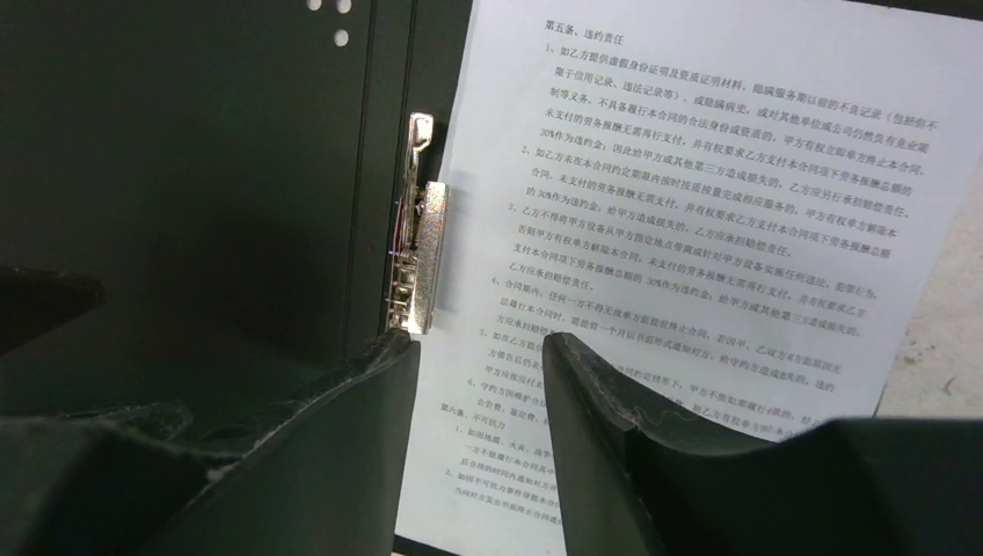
The straight-line distance between the gripper tips and the metal clip is eleven centimetres.
